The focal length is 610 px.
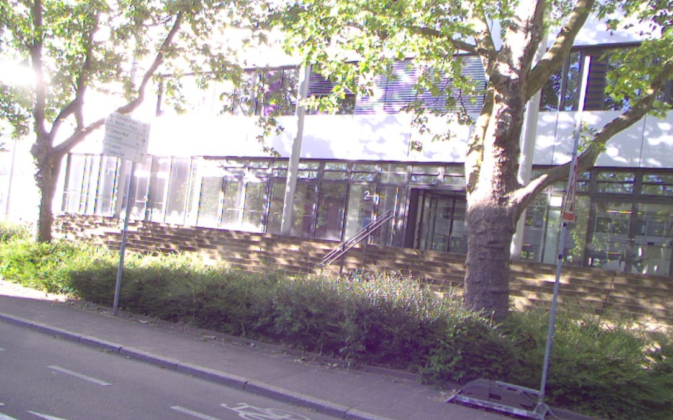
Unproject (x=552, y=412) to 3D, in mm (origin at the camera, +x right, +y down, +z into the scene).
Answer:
(2597, 2357, 7391)

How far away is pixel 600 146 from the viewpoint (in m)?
9.20

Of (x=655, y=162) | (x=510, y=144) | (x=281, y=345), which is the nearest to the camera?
(x=510, y=144)

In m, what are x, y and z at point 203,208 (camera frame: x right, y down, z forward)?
(-6.14, -0.05, 27.93)

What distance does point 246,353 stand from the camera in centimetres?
910

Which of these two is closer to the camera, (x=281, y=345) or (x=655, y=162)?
(x=281, y=345)

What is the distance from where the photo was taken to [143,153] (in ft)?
36.9

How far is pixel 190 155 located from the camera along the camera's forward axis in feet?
91.7

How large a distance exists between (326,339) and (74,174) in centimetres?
2774

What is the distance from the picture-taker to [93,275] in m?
11.9

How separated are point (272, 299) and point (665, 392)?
18.0 feet

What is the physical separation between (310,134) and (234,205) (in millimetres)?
6338

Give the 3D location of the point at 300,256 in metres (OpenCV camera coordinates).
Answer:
(-1.12, 1.36, 18.39)

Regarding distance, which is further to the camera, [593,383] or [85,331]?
[85,331]

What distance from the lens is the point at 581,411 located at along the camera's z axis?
24.5 feet

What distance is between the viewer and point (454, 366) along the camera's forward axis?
8.08 metres

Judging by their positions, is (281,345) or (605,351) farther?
(281,345)

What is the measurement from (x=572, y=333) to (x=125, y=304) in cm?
775

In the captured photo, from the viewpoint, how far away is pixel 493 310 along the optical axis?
865 centimetres

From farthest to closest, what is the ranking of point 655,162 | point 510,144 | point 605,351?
point 655,162 → point 510,144 → point 605,351

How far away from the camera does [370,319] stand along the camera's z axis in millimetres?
8756

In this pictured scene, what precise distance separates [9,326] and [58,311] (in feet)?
4.43

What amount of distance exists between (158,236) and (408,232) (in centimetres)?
914
